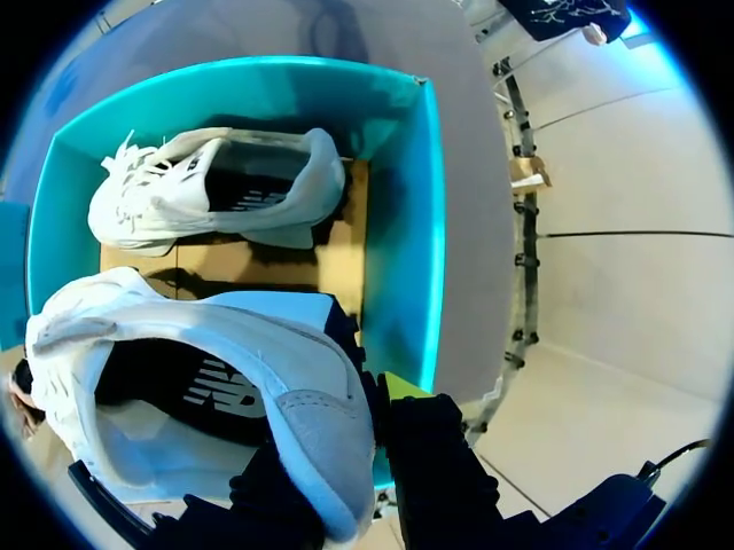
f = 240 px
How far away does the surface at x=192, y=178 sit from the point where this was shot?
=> 0.114 m from the camera.
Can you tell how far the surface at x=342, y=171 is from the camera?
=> The camera is 0.152 m from the surface at x=342, y=171.
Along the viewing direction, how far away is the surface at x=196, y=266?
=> The camera is 0.214 m from the surface at x=196, y=266.
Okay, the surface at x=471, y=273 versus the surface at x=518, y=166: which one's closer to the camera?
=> The closer one is the surface at x=471, y=273.
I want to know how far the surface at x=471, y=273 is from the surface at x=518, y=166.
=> roughly 1.302 m
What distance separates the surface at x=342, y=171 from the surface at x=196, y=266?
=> Approximately 0.185 m.
